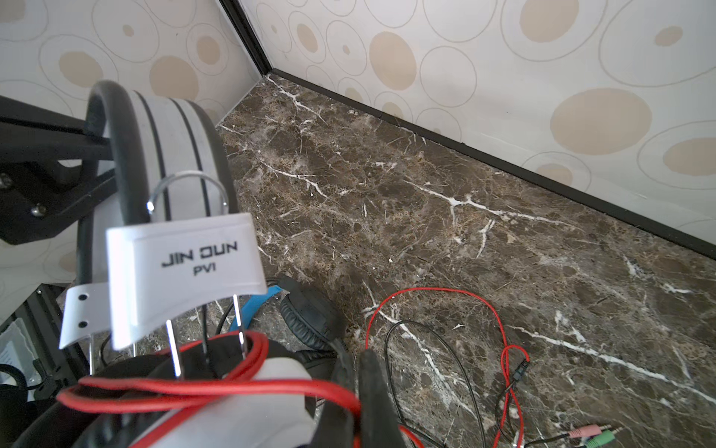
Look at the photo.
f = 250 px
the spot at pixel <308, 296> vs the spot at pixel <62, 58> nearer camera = spot at pixel <308, 296>
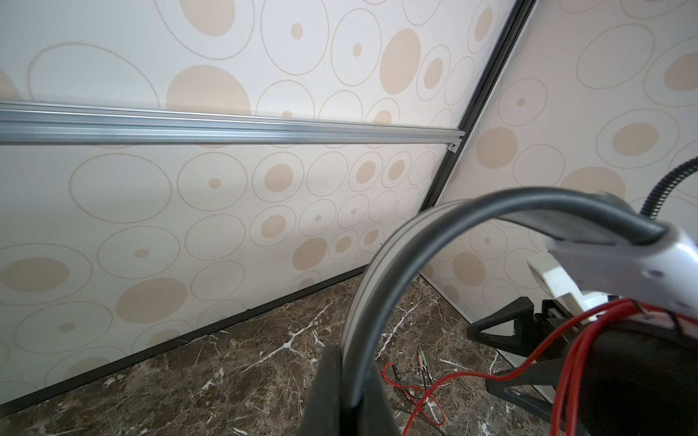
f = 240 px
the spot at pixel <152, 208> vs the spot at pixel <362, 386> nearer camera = spot at pixel <362, 386>
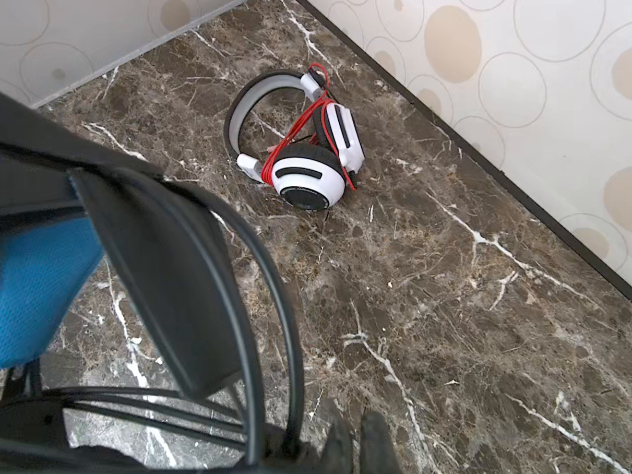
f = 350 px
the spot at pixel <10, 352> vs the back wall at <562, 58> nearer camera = spot at pixel <10, 352>
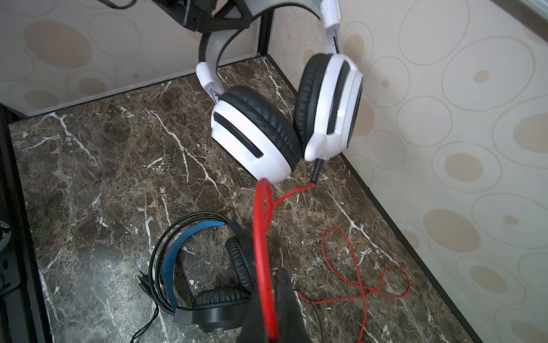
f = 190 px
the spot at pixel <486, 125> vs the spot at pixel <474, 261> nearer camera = spot at pixel <486, 125>
